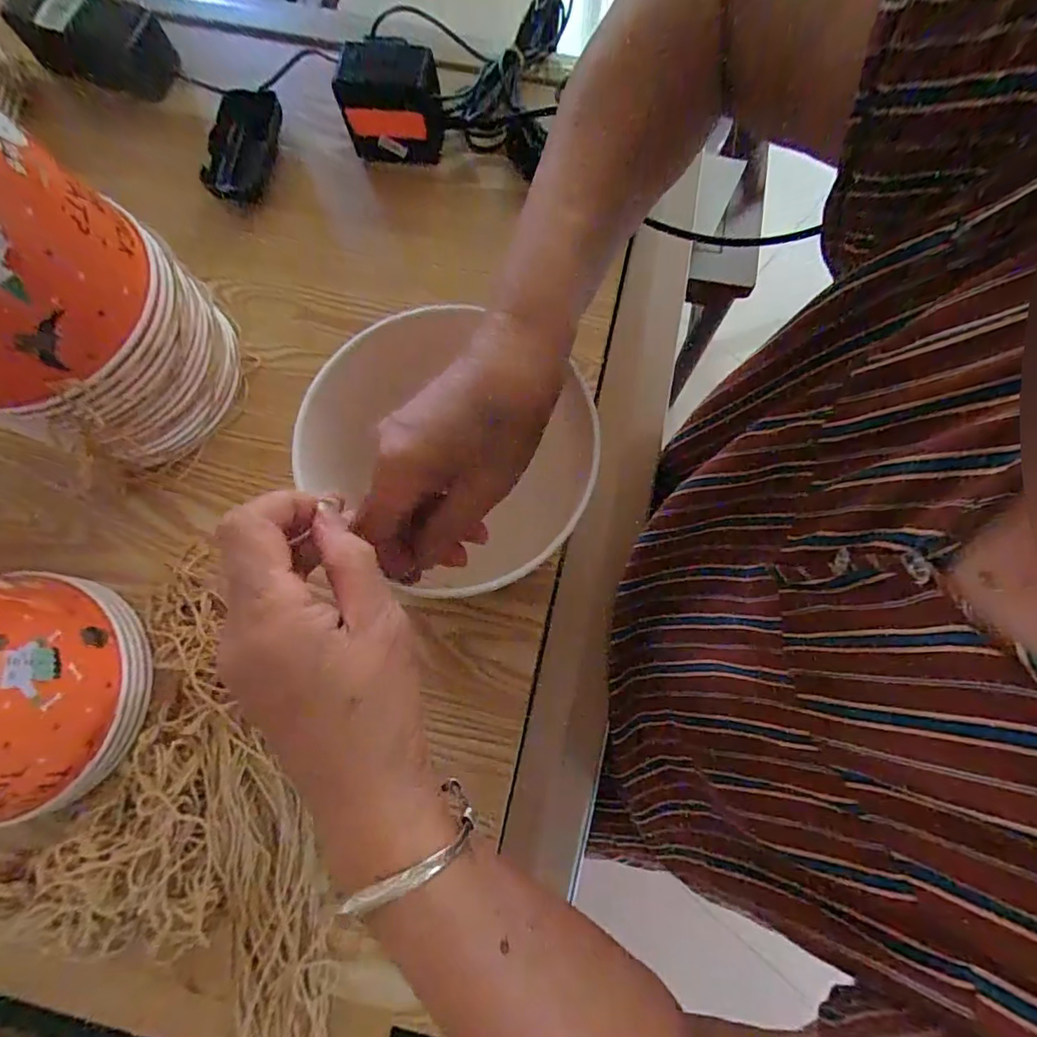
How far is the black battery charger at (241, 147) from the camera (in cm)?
48.3
